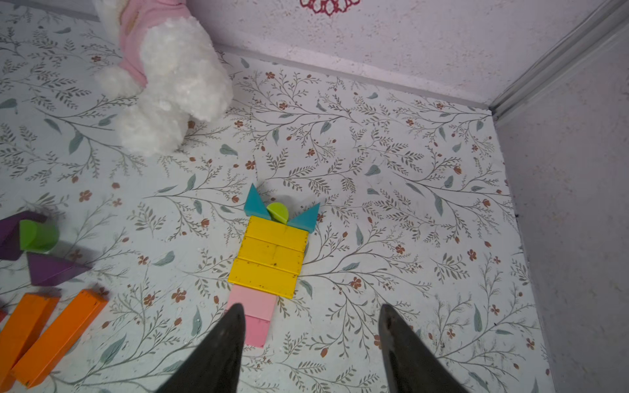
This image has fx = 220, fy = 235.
If I wanted my jaws lined up with the lime half-round at (x=278, y=210), how far would I slide sideways? Use inches. Tell me briefly. 2.0 inches to the left or so.
You're trying to reach the small pink block at (x=256, y=330). Move left or right? Tell me briefly. The small pink block at (x=256, y=330)? left.
Compared with the jaws, is the teal block at (x=304, y=221) on the left or the right? Tell me briefly. The answer is left.
Compute the depth of the teal block at (x=304, y=221) in camera coordinates. Use inches. Tell me briefly. Depth: 12.7 inches.
How far does the TCP still need to travel forward to reach the level of the lime half-round at (x=278, y=210)? Use inches. Tell me briefly. Close to 8.5 inches.
would 7 inches of forward travel leave the gripper short of the small pink block at (x=256, y=330) No.
